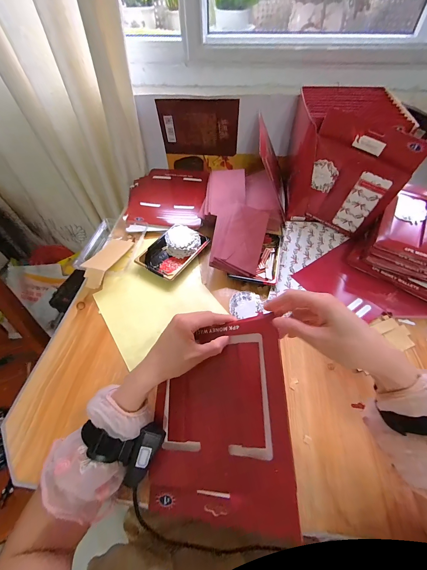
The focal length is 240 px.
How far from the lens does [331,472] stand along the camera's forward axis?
34.3 centimetres

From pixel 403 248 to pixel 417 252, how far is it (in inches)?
0.91

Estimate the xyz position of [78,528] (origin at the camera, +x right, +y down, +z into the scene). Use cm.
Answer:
(-15.3, 27.6, 27.7)

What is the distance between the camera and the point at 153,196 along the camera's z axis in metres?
0.744

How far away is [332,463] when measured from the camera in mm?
348

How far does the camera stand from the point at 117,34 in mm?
535

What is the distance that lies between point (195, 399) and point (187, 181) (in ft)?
2.136

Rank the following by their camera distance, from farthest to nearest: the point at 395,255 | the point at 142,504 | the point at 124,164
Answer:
the point at 124,164, the point at 395,255, the point at 142,504

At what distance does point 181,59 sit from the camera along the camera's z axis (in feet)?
2.214

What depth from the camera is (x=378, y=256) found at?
0.506 meters

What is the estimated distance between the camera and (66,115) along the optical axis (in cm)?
69.3

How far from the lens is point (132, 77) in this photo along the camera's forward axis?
713 millimetres

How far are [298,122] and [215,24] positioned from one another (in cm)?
66.3

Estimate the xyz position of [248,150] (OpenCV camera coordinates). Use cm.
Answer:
(11.0, -42.8, 77.6)

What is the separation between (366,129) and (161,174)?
564 millimetres

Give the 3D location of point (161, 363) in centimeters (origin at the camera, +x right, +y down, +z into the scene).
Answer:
(-7.0, 10.6, 32.7)

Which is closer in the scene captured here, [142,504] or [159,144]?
[142,504]

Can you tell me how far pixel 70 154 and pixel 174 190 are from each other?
0.367 meters

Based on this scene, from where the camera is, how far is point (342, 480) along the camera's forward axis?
0.337 metres

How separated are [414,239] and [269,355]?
48.8cm

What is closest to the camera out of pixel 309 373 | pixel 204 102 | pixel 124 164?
pixel 309 373

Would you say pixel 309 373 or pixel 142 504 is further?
pixel 309 373
